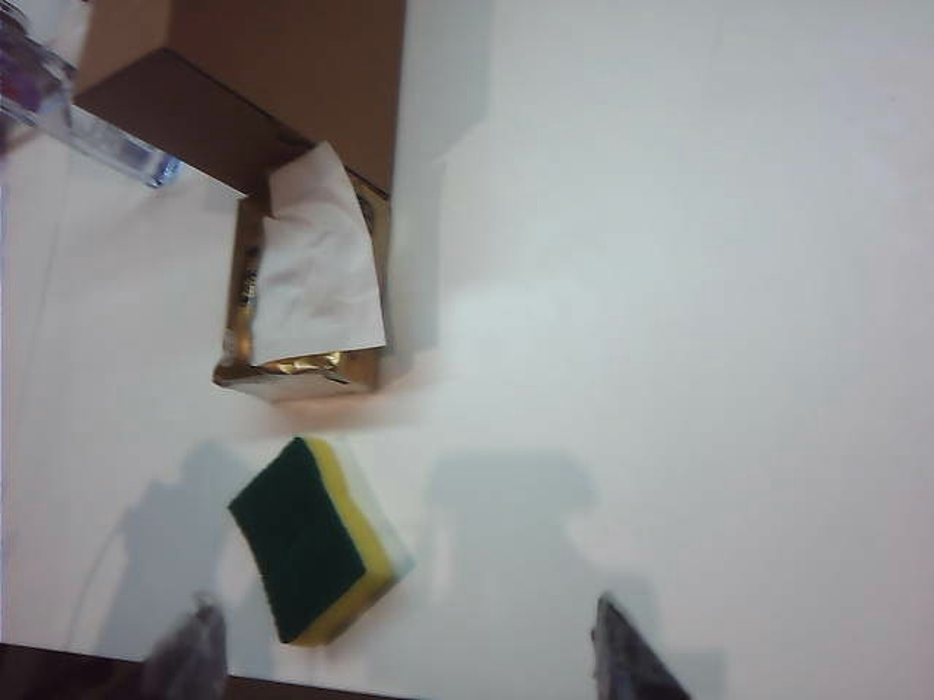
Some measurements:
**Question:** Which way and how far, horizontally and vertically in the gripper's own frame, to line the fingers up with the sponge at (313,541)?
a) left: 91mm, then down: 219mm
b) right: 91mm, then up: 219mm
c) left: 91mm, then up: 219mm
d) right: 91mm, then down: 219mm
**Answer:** a) left: 91mm, then down: 219mm

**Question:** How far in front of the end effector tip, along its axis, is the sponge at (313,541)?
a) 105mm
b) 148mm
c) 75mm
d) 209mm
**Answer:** d) 209mm

